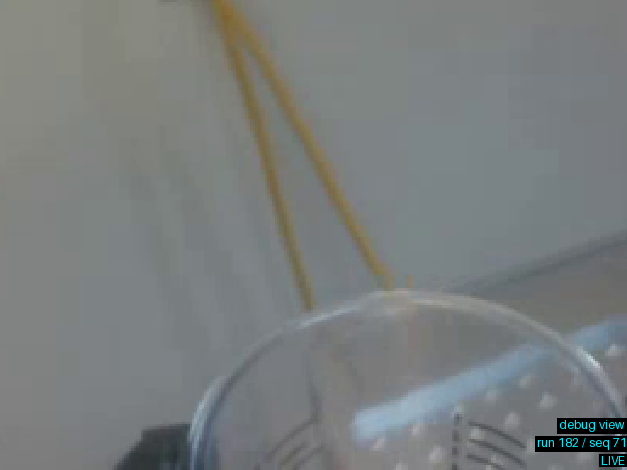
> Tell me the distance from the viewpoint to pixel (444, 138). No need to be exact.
Approximately 109 centimetres.
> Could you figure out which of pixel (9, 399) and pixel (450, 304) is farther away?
Pixel (9, 399).
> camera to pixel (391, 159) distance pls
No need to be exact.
Approximately 109 centimetres.
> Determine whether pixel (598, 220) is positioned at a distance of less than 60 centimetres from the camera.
No.
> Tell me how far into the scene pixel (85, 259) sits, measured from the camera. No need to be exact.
Approximately 104 centimetres.
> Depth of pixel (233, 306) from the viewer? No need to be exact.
Approximately 110 centimetres.
